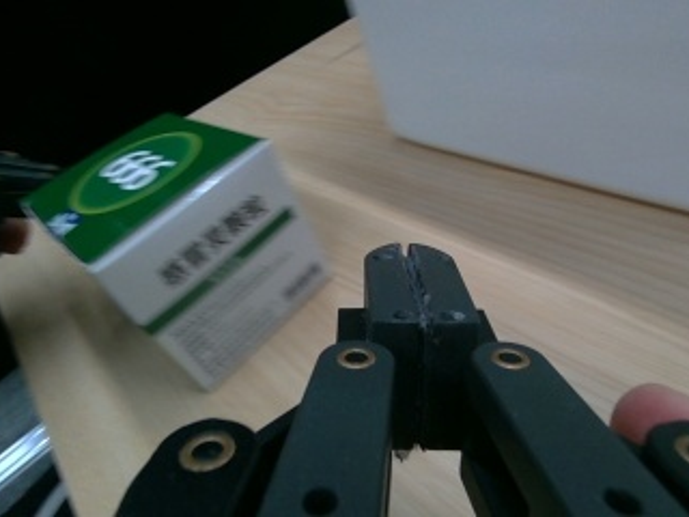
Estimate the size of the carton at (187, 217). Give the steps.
Actual size ≈ 10.9 cm
Edges: (116, 143), (286, 320)
Apparent size = √((286 - 116)² + (320 - 143)²) = 245 px
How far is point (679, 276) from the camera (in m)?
0.171
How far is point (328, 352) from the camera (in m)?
0.071
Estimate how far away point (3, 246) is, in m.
0.207
